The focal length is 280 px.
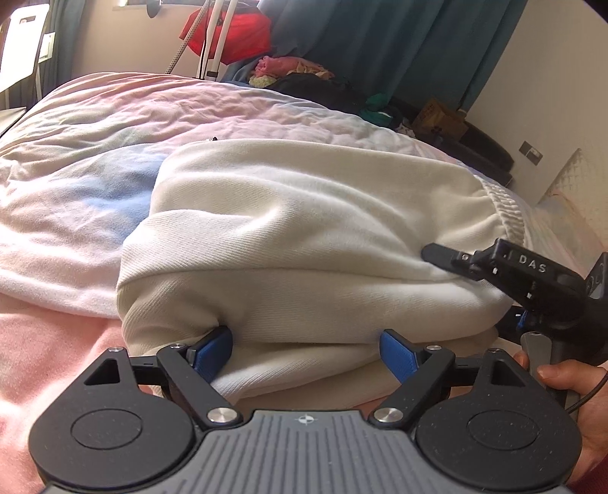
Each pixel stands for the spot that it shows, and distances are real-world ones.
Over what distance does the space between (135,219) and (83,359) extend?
0.129 metres

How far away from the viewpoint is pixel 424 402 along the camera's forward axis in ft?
0.221

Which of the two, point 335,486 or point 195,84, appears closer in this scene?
point 335,486

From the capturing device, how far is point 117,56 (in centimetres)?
98.3

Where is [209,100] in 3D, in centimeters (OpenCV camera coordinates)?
(-16.4, -27.4, 40.3)

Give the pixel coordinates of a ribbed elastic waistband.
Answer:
[505, 206]

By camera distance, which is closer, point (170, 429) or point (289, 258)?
point (170, 429)

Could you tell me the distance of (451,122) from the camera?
53.36 inches

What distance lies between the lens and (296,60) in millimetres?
1100

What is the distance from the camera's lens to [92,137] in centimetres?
25.5

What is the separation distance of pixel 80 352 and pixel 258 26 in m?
1.264

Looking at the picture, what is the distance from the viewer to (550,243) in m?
0.734

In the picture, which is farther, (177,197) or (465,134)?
(465,134)

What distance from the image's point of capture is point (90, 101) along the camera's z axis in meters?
0.292

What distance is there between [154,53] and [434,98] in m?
1.621

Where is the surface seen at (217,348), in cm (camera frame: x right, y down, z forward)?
(-4.1, 3.9, 12.3)

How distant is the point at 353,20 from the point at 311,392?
162.9 centimetres

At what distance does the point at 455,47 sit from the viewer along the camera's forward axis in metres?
1.175
